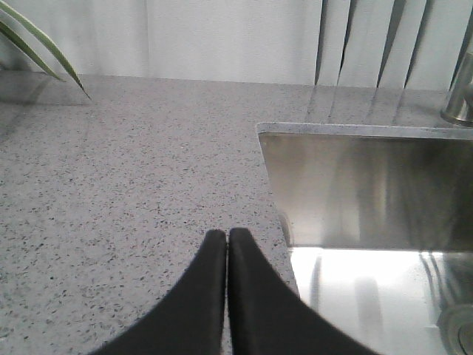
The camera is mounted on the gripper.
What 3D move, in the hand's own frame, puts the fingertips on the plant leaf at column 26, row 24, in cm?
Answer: Move 21.4cm left, 6.3cm up and 33.7cm forward.
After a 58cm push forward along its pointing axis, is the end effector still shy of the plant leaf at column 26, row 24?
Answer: No
